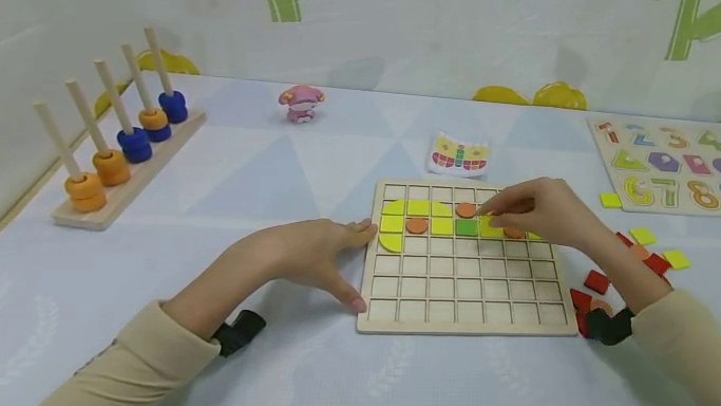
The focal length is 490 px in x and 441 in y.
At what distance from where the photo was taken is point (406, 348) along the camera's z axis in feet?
1.618

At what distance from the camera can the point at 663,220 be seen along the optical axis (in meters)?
0.592

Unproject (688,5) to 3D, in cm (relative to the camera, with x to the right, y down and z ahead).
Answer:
(48.4, -32.5, 62.0)

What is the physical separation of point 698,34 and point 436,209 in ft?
1.712

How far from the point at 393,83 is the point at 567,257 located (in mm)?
414

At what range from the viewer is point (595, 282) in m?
0.527

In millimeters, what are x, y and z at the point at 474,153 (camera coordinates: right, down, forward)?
(158, -75, 682)

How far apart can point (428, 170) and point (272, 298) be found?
0.259 meters

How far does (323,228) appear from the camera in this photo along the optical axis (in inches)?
19.52

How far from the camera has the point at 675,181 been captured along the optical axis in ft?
2.071

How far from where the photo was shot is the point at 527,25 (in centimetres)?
68.7

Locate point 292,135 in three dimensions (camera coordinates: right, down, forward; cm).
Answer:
(-9.0, -10.3, 71.3)

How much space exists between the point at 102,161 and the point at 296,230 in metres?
0.262

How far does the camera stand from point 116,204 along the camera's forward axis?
61.6 centimetres

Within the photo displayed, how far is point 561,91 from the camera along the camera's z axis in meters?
0.757

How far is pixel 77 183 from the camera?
1.899 ft
